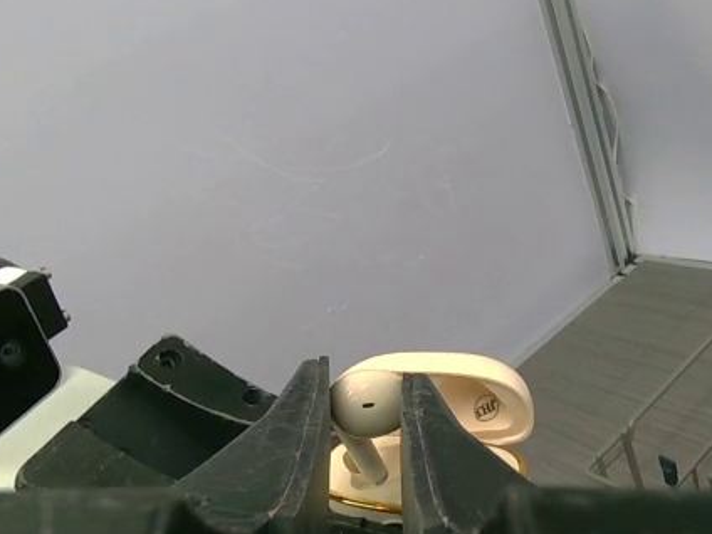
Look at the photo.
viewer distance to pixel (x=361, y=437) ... 14.6 cm.
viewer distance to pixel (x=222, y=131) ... 63.7 cm.
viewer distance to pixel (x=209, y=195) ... 63.8 cm.
